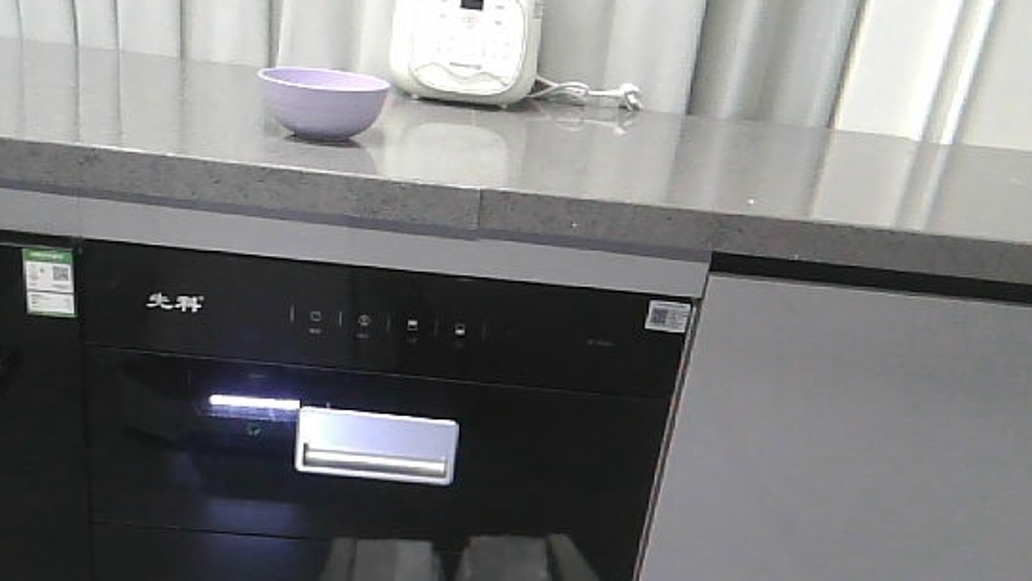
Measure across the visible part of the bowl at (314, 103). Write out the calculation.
Actual size ≈ 11.6 cm
Edge pixels: (264, 100), (380, 108)
Size in pixels = sqrt((380 - 264)^2 + (108 - 100)^2) = 116 px
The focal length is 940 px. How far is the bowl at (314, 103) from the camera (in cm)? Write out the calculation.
Distance = focal length * actual size / size in pixels = 940 * 11.6 / 116 = 94.0 cm
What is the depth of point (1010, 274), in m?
0.900
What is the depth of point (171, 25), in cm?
142.2
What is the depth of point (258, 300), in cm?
91.7
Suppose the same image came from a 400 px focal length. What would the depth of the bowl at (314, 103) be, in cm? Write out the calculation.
Distance = focal length * actual size / size in pixels = 400 * 11.6 / 116 = 40.0 cm
